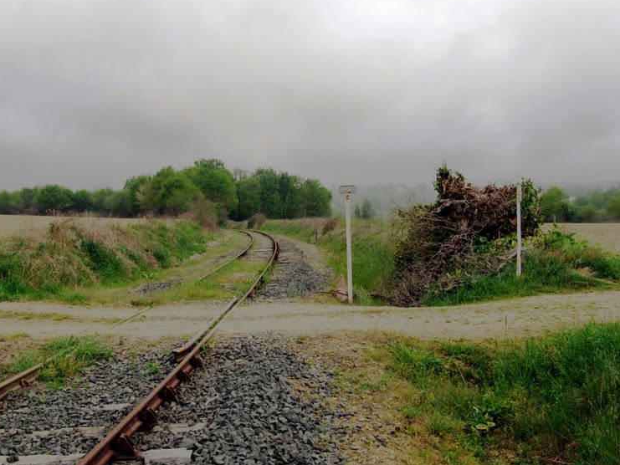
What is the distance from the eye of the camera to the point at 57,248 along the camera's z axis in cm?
1602

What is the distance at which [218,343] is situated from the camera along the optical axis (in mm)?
8106

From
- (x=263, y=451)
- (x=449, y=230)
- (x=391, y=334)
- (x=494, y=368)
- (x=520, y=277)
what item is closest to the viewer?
(x=263, y=451)

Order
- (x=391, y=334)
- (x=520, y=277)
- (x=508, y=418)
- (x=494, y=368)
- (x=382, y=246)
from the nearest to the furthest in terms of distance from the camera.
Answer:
(x=508, y=418)
(x=494, y=368)
(x=391, y=334)
(x=520, y=277)
(x=382, y=246)

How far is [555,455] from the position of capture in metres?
5.01

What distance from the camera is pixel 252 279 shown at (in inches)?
639

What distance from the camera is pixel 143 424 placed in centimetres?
505

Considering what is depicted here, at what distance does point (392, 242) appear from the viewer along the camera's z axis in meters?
17.0

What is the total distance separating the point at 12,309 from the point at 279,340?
23.8 feet

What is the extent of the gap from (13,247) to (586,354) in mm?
15453

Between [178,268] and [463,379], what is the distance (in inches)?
643

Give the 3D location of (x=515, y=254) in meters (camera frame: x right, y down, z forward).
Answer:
(5.32, 0.59, 13.30)

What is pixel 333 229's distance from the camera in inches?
1366

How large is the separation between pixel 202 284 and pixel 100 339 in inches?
231

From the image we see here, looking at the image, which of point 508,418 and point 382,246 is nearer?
point 508,418

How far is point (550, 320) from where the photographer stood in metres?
8.91

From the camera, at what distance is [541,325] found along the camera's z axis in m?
8.57

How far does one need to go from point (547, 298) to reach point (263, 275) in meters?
8.67

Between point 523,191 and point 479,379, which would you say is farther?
point 523,191

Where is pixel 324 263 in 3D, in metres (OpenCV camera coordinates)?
(0.60, 1.34, 21.79)

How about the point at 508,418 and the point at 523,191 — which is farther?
the point at 523,191

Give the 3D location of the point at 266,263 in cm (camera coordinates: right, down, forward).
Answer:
(-186, 131, 2120)

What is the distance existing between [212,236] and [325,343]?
34068 mm
